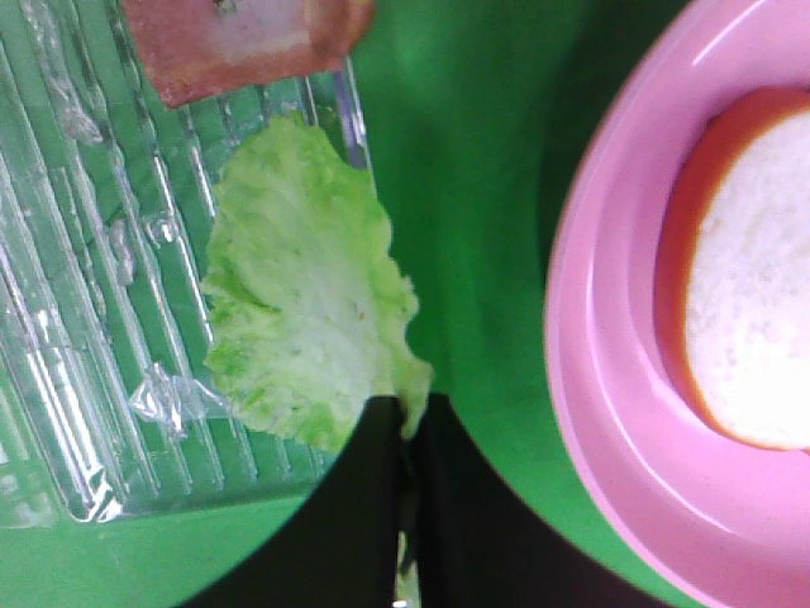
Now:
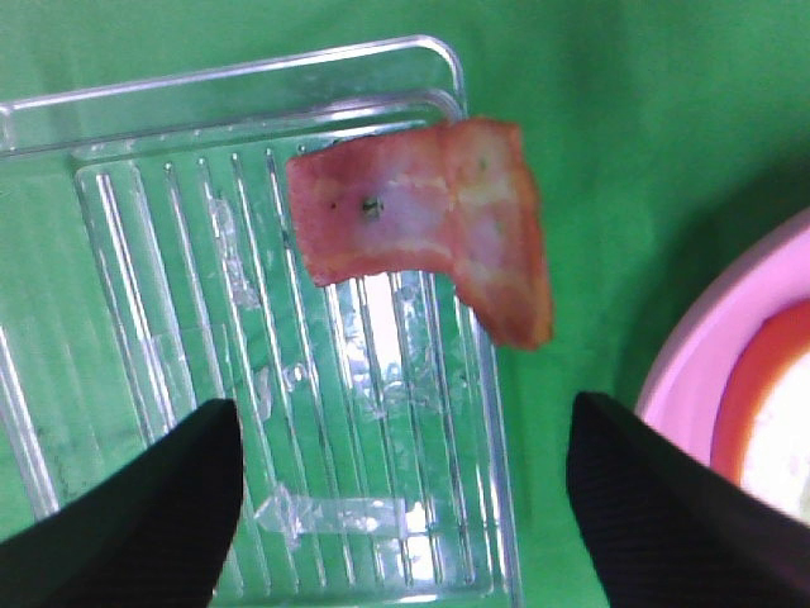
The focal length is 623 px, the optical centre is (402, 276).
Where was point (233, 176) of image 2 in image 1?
out of view
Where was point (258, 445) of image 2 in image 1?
[124, 318]
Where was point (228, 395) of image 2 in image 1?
[80, 259]
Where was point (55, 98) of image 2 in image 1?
out of view
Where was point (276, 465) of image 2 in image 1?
[149, 342]
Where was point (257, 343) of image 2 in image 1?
[107, 190]
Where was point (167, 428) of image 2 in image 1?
[13, 304]
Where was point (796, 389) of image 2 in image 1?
[748, 187]
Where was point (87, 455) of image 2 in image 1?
out of view
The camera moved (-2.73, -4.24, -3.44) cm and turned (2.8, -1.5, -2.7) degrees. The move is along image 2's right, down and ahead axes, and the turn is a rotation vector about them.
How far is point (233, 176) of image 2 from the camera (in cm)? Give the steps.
Match in image 1: out of view, so can't triangulate
Depth ≈ 19.9 cm
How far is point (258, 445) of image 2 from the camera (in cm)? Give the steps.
Match in image 1: (124, 318)
Lens distortion: small
With the camera's turn undone = (124, 318) rotated by (-2.8, 1.5, 2.7) degrees = (140, 335)
Parallax in x = 140 - 258 = -118 px
Pixels from centre = 140 - 402 = -262 px
Depth = (focal length · move right - pixels from centre · move ahead) / parallax = (623 · (-2.73) - (-262) · (-3.44)) / (-118) = (-1700.79 - 901.28) / (-118) = -2602.07 / (-118) = 22.1 cm
